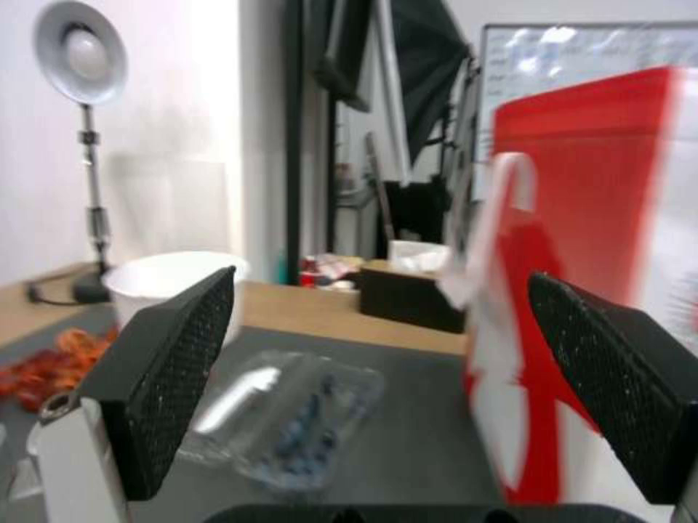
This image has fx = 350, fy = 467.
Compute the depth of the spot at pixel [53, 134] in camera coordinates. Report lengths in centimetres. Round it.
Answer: 93 centimetres
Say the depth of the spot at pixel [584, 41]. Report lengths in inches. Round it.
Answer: 87 inches
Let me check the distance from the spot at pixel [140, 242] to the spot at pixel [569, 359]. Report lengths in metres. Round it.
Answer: 1.05 metres
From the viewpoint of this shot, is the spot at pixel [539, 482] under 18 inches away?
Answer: yes
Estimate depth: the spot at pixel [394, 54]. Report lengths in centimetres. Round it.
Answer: 125 centimetres
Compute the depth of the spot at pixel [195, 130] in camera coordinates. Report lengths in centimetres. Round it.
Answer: 86 centimetres
